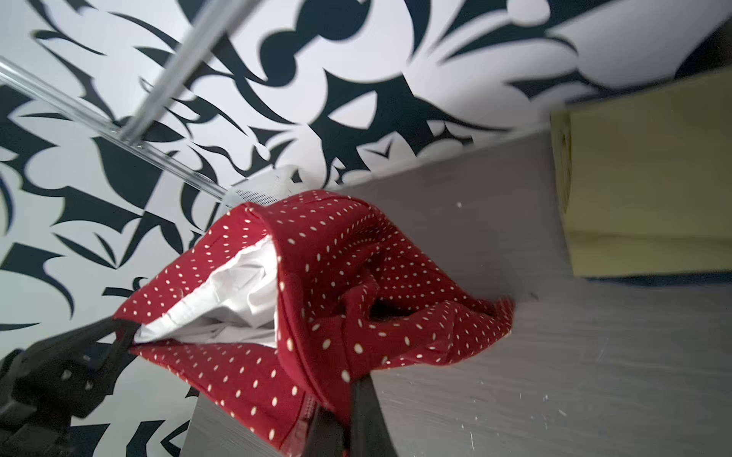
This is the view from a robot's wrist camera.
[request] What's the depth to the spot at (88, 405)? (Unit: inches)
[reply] Depth: 9.3 in.
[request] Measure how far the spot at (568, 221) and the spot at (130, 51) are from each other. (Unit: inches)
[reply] Roughly 29.8 in in a straight line.
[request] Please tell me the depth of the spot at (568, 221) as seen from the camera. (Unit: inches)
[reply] Estimated at 12.1 in.
